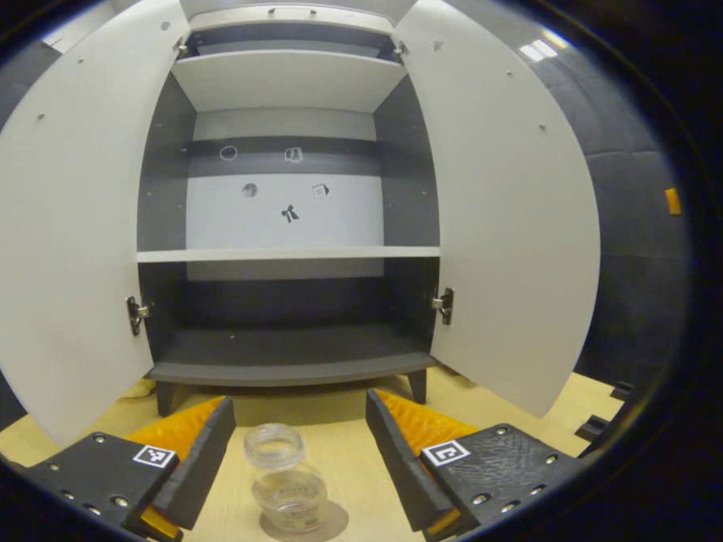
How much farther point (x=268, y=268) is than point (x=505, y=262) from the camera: 0.285 meters.
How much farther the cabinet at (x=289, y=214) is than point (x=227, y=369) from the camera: 0.265 meters.
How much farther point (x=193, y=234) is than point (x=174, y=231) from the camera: 0.086 meters.
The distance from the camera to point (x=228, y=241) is 0.566 meters.
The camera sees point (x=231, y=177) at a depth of 0.546 meters.
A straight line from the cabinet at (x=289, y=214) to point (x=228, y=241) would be 0.170 meters long.
